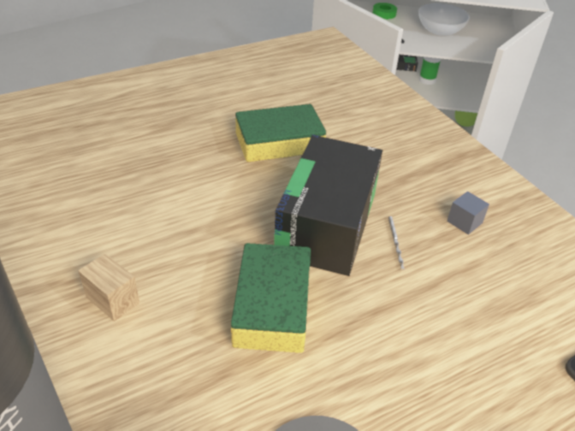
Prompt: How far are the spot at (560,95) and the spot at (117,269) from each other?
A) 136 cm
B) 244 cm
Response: B) 244 cm

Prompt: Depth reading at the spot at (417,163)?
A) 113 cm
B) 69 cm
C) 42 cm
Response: B) 69 cm

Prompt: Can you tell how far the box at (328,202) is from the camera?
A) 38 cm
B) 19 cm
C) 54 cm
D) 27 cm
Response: C) 54 cm

